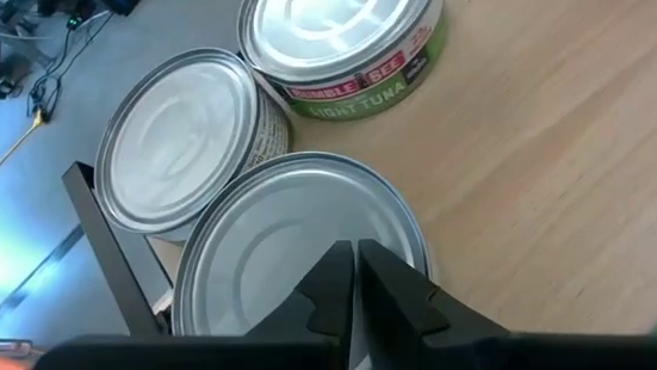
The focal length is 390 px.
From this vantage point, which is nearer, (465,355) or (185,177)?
(465,355)

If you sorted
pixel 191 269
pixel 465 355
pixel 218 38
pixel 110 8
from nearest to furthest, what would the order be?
pixel 465 355 → pixel 191 269 → pixel 218 38 → pixel 110 8

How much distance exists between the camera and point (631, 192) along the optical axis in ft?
0.39

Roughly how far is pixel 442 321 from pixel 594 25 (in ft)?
0.45

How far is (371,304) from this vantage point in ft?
0.28

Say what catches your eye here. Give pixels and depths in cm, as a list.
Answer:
- silver-lidded tin [296,242]: 12.5 cm

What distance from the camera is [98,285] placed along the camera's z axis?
162.9cm

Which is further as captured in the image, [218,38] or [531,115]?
[218,38]

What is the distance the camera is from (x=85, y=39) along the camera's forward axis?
94.64 inches

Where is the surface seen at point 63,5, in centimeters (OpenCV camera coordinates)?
(-177.3, -120.1, 255.6)

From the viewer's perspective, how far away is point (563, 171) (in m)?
0.13

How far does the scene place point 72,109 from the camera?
219.0 centimetres

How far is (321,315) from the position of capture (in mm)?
64

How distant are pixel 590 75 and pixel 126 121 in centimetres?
18.7

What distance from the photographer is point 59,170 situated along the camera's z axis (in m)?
2.04

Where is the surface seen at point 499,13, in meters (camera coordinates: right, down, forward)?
(0.070, -0.070, 0.159)

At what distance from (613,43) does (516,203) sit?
0.07 meters

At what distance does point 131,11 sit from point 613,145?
2708 millimetres
